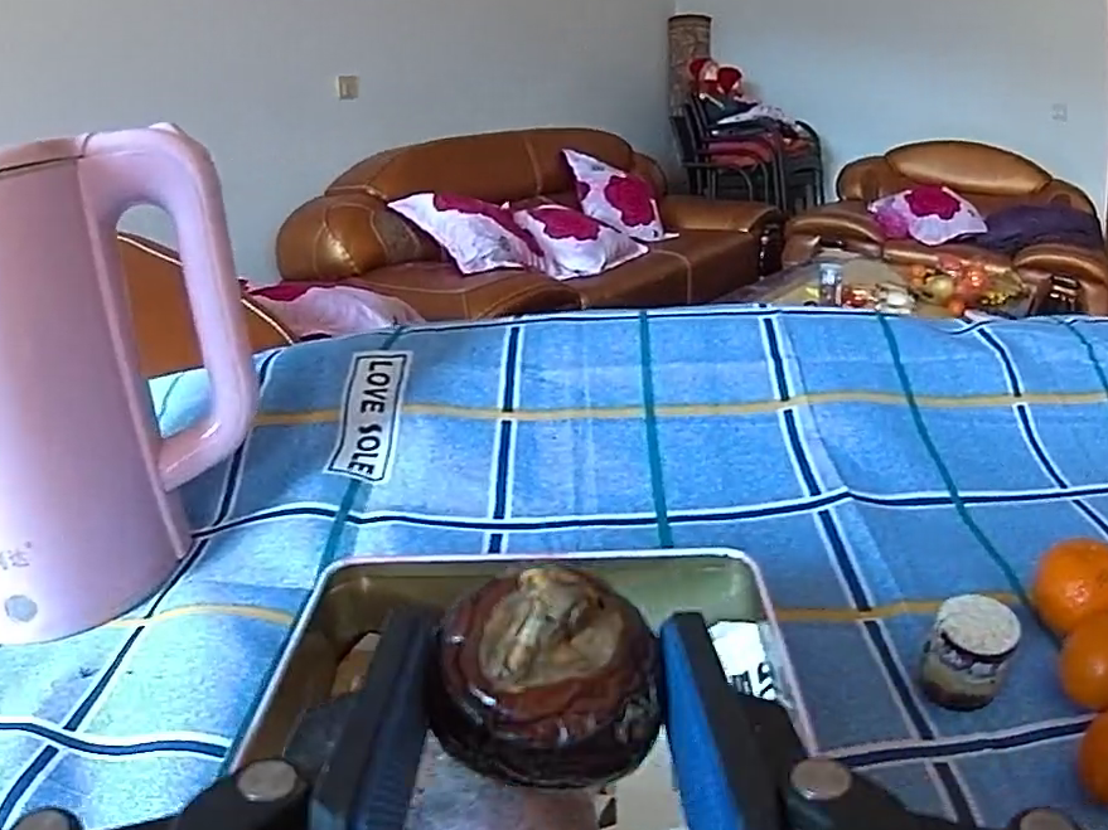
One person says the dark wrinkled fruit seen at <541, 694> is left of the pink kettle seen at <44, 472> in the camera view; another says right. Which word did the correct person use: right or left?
right
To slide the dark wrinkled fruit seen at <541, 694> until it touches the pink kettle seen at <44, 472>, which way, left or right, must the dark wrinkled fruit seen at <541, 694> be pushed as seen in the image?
left
